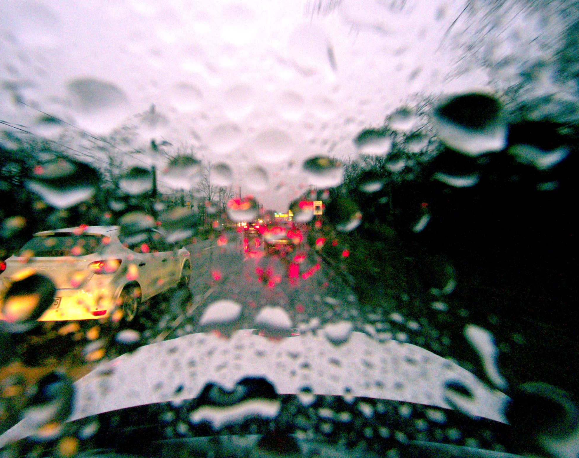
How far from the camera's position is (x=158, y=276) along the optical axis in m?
5.05

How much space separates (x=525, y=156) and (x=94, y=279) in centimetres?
1311

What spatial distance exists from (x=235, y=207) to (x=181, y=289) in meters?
46.2

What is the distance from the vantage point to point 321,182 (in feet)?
119

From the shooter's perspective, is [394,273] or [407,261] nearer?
[394,273]

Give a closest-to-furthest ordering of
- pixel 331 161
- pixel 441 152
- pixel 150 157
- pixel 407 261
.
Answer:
pixel 407 261, pixel 441 152, pixel 150 157, pixel 331 161

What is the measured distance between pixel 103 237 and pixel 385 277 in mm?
6320

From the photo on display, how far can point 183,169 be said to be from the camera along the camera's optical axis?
2204cm

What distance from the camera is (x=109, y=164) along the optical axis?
473 inches

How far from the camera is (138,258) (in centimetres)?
444

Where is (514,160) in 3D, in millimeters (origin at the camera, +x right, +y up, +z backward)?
(7075, 2135, -9446)

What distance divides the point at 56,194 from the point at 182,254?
22.9 metres

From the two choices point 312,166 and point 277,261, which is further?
point 312,166

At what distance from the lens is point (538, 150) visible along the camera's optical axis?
353 inches

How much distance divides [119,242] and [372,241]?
1282 centimetres

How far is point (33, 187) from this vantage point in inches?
1268

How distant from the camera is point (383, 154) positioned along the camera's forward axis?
1512 centimetres

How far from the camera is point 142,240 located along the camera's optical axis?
173 inches

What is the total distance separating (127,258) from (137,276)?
299mm

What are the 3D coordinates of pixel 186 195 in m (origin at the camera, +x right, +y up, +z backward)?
(-10.24, 3.25, -27.53)

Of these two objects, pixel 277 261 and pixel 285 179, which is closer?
pixel 277 261

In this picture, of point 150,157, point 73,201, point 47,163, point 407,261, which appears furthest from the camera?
point 73,201

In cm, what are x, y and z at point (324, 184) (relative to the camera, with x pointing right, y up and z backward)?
(426, 550, -3607)
